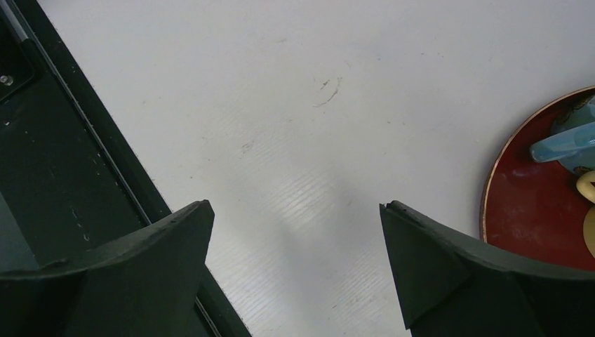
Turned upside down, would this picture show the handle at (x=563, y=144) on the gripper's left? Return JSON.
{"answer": "yes"}
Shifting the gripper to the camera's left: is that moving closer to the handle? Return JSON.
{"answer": "no"}
